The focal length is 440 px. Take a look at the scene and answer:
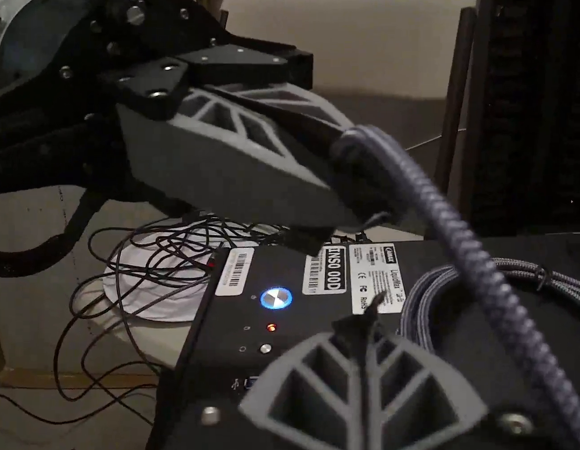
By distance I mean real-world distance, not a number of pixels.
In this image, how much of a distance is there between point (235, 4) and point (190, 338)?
2.454 ft

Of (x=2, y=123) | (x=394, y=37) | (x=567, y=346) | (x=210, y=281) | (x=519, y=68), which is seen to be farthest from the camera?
(x=519, y=68)

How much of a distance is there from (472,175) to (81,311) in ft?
2.79

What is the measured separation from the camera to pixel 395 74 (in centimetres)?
68.5

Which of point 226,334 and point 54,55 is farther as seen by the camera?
point 226,334

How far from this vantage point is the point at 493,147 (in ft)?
3.13

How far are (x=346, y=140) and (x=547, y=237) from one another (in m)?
0.24

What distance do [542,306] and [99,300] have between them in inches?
23.05

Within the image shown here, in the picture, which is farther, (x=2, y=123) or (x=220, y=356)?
(x=220, y=356)

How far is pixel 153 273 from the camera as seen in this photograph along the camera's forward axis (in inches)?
24.82

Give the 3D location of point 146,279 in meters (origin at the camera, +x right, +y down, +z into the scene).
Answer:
(-0.196, 0.073, 0.611)

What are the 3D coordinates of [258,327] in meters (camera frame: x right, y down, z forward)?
(-0.017, 0.053, 0.231)

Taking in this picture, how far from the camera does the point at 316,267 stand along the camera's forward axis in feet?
0.89

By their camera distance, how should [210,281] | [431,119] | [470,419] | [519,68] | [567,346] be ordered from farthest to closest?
[431,119] → [519,68] → [210,281] → [567,346] → [470,419]

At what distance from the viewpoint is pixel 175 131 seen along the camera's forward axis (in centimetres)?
12.0

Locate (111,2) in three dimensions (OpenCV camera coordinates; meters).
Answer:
(-0.059, -0.071, 0.138)

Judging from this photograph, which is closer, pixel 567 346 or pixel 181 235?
pixel 567 346

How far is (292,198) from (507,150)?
100.1 centimetres

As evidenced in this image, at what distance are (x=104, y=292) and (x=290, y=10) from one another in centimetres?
56.1

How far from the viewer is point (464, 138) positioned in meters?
0.98

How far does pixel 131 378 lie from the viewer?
1088mm

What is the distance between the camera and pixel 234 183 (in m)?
0.12

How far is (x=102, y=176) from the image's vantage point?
0.15 m
